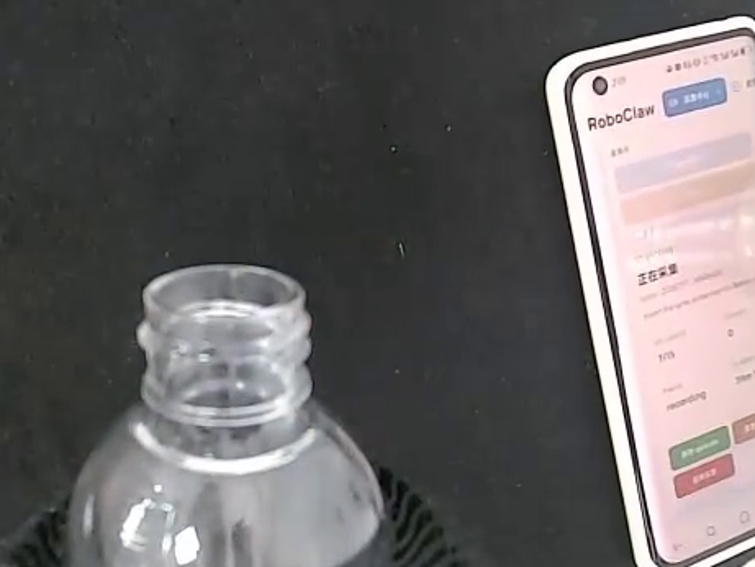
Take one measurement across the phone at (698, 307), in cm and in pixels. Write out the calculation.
Real span ≈ 16.4 cm
Opposite edges: (648, 36), (743, 550)
Apparent span = sqrt((743 - 648)^2 + (550 - 36)^2) = 523 px
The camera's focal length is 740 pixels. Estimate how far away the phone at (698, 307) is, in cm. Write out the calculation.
Distance = focal length * real span / apparent span = 740 * 16.4 / 523 = 23.2 cm
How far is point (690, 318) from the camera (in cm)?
23.0
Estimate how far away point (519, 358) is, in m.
0.22
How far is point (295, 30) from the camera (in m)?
0.19
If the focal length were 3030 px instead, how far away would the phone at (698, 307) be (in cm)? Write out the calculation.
Distance = focal length * real span / apparent span = 3030 * 16.4 / 523 = 95.0 cm
